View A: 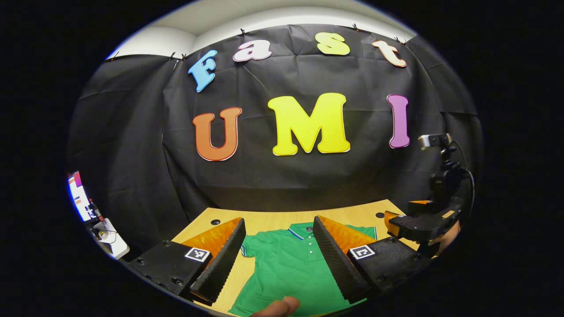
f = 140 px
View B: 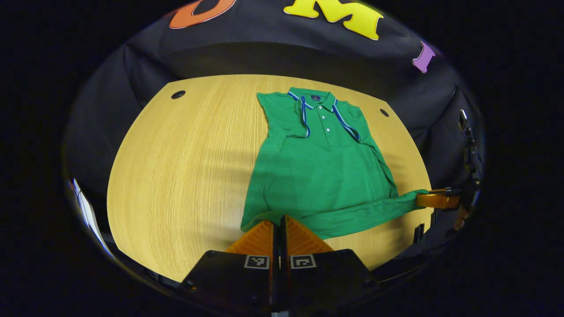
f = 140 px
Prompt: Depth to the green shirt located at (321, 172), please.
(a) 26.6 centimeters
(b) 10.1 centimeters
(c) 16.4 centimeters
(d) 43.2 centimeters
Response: (a) 26.6 centimeters

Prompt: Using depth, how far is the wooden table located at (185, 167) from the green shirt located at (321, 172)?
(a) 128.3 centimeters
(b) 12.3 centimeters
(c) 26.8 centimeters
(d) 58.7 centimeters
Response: (c) 26.8 centimeters

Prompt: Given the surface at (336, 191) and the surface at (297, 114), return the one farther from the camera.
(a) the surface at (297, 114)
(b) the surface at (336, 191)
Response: (a) the surface at (297, 114)

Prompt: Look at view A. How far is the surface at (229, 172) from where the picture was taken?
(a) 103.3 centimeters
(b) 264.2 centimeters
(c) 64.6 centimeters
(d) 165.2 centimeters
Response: (c) 64.6 centimeters

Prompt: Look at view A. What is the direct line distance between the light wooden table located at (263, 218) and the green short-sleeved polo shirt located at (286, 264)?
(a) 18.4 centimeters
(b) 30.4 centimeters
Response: (b) 30.4 centimeters

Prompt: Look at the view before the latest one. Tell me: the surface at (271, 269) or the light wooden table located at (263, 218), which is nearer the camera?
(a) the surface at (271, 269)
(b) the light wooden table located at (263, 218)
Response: (a) the surface at (271, 269)

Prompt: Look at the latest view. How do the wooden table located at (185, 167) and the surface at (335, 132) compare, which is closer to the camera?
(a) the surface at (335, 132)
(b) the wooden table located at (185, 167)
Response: (b) the wooden table located at (185, 167)

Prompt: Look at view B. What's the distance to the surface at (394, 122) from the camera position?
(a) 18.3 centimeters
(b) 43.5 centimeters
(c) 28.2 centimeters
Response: (b) 43.5 centimeters

